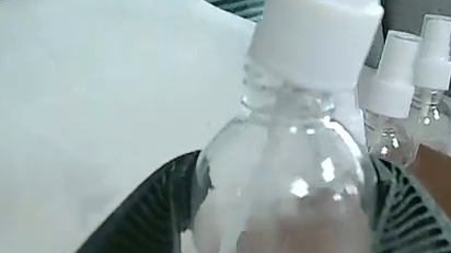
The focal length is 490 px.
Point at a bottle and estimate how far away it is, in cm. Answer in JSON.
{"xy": [388, 96], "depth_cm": 26.9}
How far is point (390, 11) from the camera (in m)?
0.562
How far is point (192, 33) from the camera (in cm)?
62.6
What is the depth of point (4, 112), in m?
0.425
